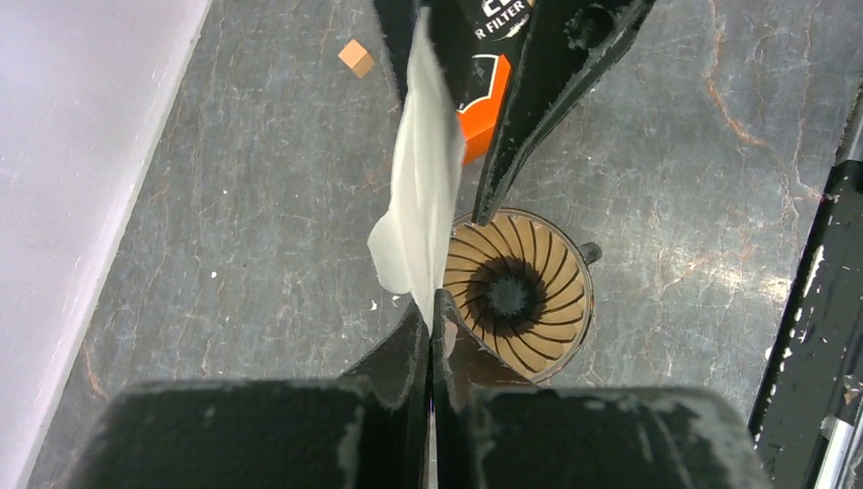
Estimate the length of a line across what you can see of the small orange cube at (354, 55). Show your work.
Real size ≈ 3.4 cm
Opposite edges: (345, 46), (368, 70)
Size in pixels = √((368 - 345)² + (70 - 46)²) = 33 px
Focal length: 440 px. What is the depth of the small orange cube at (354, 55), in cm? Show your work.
Distance = focal length · real size / size in pixels = 440 · 3.4 / 33 = 45.3 cm
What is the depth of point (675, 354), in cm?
38.5
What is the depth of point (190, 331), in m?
0.507
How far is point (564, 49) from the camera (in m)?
0.093
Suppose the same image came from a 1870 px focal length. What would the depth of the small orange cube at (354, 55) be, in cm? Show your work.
Distance = focal length · real size / size in pixels = 1870 · 3.4 / 33 = 192.7 cm
